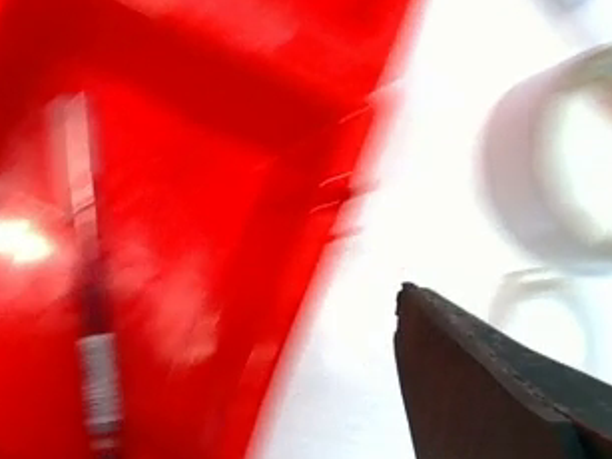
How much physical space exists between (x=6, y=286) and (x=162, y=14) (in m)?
0.11

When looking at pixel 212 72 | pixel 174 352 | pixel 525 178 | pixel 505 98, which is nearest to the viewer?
pixel 212 72

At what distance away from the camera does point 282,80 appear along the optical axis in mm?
227

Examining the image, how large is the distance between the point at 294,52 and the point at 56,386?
0.14 meters

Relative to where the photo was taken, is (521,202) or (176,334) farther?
(521,202)

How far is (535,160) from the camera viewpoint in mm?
292

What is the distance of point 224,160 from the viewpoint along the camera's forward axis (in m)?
0.29

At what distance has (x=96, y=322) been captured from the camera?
266 mm

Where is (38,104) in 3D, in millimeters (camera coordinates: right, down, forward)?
(-94, -44, 267)

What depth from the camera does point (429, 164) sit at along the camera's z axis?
325mm

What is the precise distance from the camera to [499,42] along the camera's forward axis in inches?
13.41

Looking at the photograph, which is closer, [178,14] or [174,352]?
[178,14]

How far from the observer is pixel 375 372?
0.31 meters

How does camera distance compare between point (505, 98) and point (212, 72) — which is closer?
point (212, 72)

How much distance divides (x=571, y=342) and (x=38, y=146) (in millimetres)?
226

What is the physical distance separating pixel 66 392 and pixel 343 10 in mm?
179

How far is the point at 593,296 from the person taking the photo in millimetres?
345

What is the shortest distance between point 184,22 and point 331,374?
0.487 ft

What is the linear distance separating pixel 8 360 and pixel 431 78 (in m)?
0.20

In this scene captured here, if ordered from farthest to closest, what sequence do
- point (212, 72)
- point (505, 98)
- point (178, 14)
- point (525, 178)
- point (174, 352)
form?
point (505, 98) → point (525, 178) → point (174, 352) → point (212, 72) → point (178, 14)

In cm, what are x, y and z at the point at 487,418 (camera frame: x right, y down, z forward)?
(2.3, 2.4, 10.3)

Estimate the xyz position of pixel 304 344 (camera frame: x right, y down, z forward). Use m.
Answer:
(-0.001, 0.043, 0.300)

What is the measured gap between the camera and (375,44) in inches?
9.13
